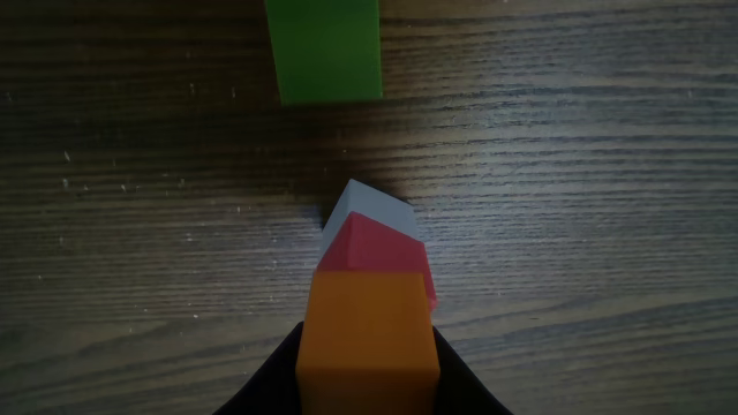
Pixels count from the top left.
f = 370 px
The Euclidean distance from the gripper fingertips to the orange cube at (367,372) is 28 mm.
